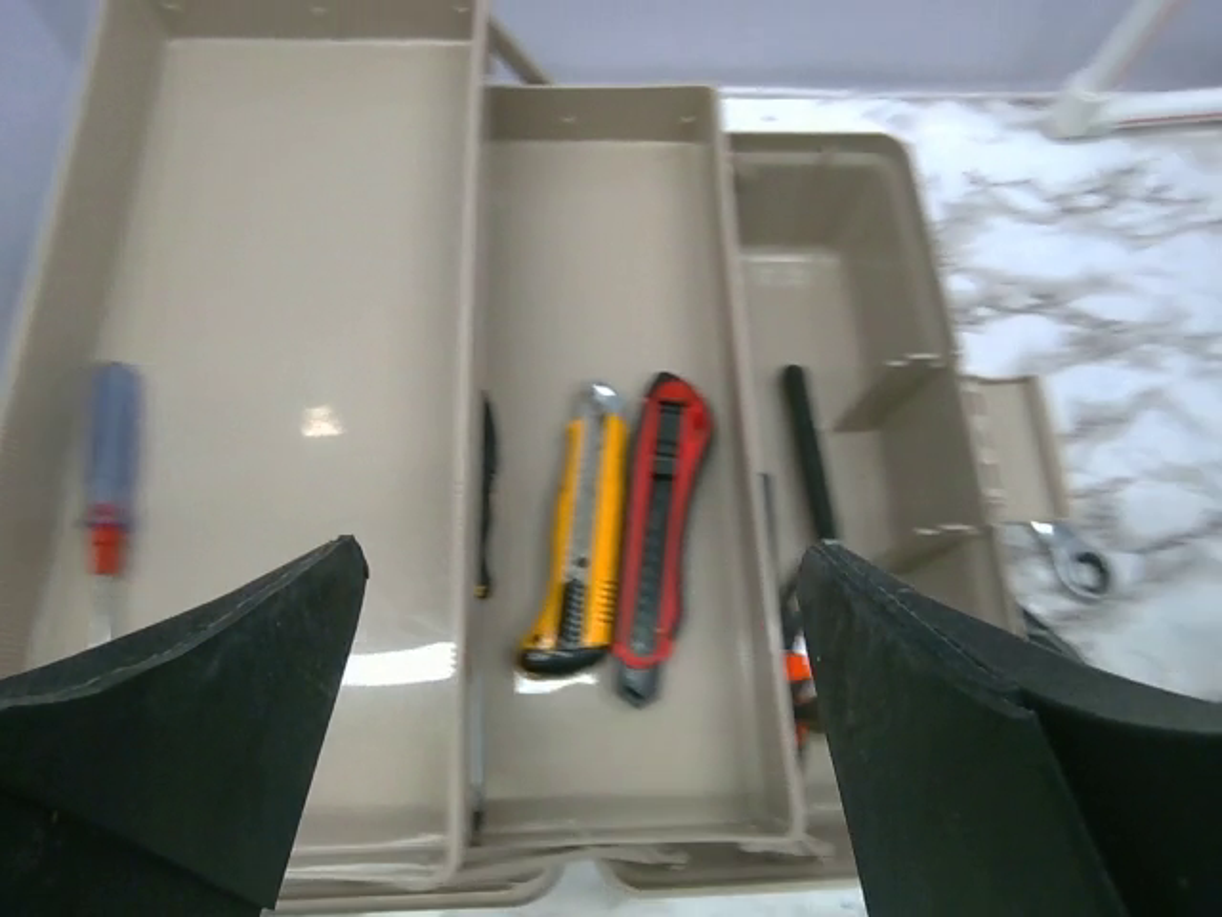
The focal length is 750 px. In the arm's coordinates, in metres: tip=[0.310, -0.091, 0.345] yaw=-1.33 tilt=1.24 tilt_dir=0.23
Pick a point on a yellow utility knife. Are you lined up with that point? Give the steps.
Yellow utility knife: at (569, 635)
Where the gripper would land if it went straight down: (589, 668)
Gap right in the picture ≈ -0.008 m
Gap up in the picture ≈ 0.013 m
Picture right, in the arm's axes = (cos(yaw), sin(yaw)) = (cos(-1.33), sin(-1.33)) = (0.238, -0.971)
Picture up, in the arm's axes = (-sin(yaw), cos(yaw)) = (0.971, 0.238)
Move = gap right · picture right + gap up · picture up = -0.008 · (0.238, -0.971) + 0.013 · (0.971, 0.238) = (0.011, 0.011) m
Target = tip + move = (0.310, -0.091) + (0.011, 0.011) = (0.321, -0.080) m
Distance to move = √(0.011² + 0.011²) = 0.016 m
Lined up (within 0.02 m)? 0.016 < 0.02, so yes
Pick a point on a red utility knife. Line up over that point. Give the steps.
Red utility knife: at (673, 434)
Where the gripper would land if it went straight down: (589, 668)
Gap right in the picture ≈ 0.039 m
Gap up in the picture ≈ 0.108 m
Picture right, in the arm's axes = (cos(yaw), sin(yaw)) = (cos(-1.33), sin(-1.33)) = (0.238, -0.971)
Picture up, in the arm's axes = (-sin(yaw), cos(yaw)) = (0.971, 0.238)
Move = gap right · picture right + gap up · picture up = 0.039 · (0.238, -0.971) + 0.108 · (0.971, 0.238) = (0.114, -0.012) m
Target = tip + move = (0.310, -0.091) + (0.114, -0.012) = (0.424, -0.103) m
Distance to move = √(0.114² + (-0.012)²) = 0.115 m
Lined up to begin with (within 0.02 m)? 0.115 ≥ 0.02, so no
